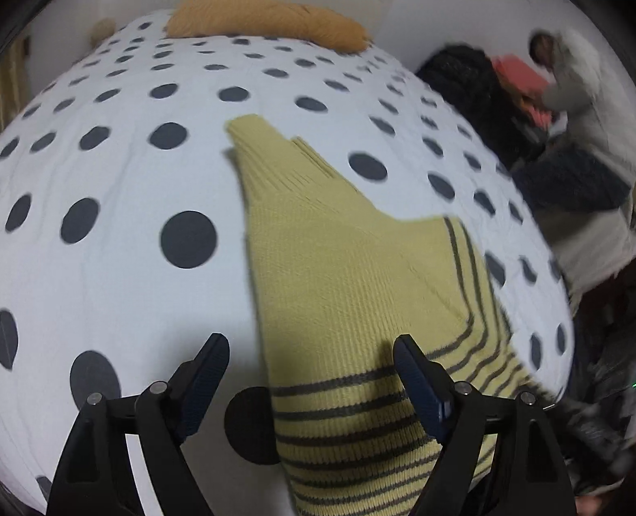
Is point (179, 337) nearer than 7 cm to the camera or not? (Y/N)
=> N
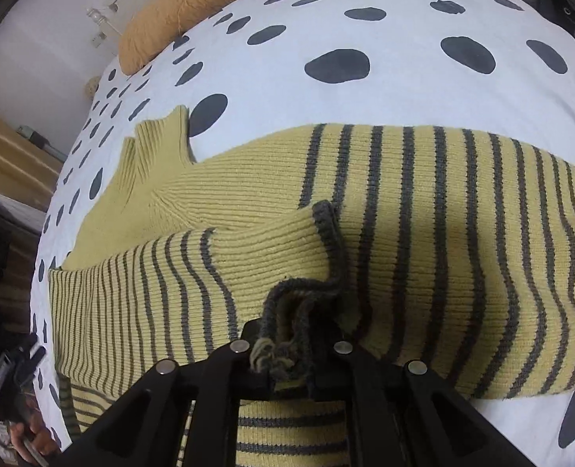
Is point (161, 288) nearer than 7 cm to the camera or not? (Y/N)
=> N
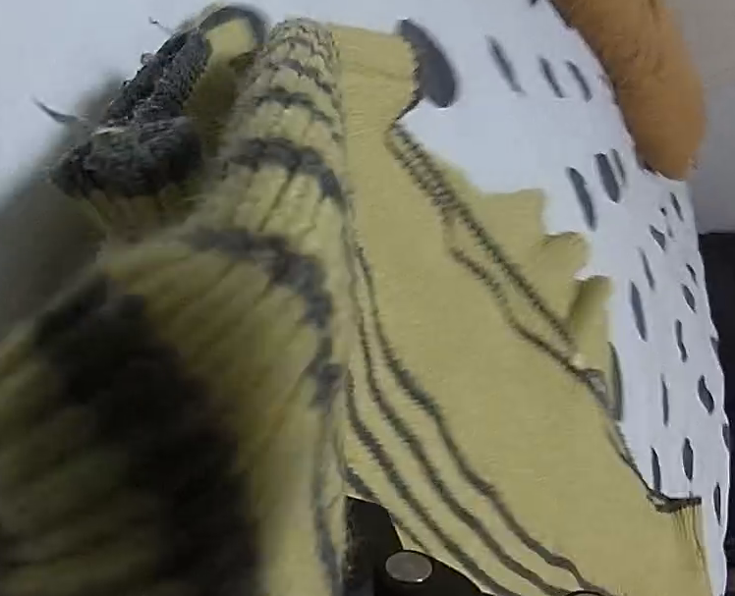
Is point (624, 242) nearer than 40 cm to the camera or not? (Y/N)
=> N
